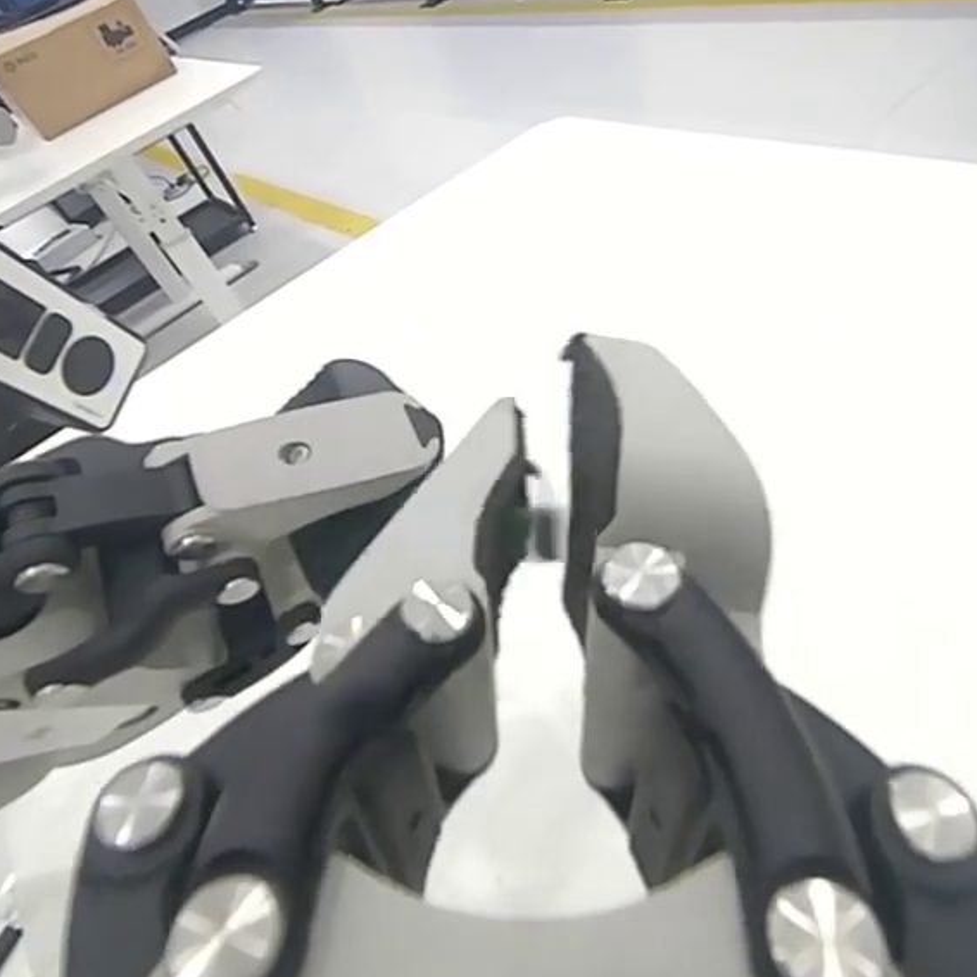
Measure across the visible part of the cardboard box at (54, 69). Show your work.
Real size ≈ 29.5 cm
Edge pixels: (3, 96), (147, 21)
Apparent size = sqrt((147 - 3)^2 + (96 - 21)^2) = 162 px
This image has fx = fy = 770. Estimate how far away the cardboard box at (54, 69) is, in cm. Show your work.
Depth = focal length * real size / apparent size = 770 * 29.5 / 162 = 140.2 cm
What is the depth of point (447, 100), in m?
2.634
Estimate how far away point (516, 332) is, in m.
0.473
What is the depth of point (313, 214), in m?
2.353
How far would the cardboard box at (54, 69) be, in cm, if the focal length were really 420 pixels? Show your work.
Depth = focal length * real size / apparent size = 420 * 29.5 / 162 = 76.5 cm
